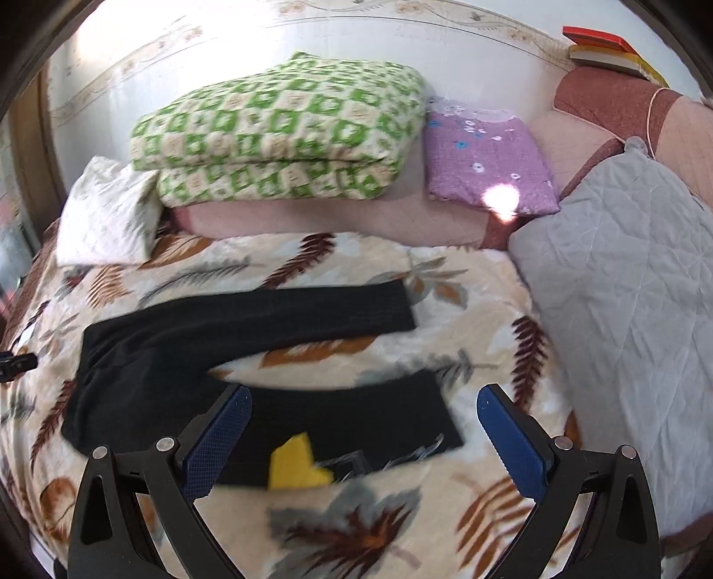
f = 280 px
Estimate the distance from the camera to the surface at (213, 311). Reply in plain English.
About 34.9 centimeters.
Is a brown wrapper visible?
No.
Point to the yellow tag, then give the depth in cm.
(293, 463), 23.5 centimeters
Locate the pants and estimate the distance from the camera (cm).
(187, 351), 29.7 centimeters
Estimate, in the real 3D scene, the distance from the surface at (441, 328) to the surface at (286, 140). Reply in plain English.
Just about 33.4 centimeters.
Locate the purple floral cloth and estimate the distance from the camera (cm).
(485, 164), 41.8 centimeters
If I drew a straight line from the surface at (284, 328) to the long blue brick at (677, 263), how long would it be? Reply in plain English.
I'd need a view that shows the long blue brick, and this one doesn't.
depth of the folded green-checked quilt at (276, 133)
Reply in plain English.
That's 29.9 centimeters.
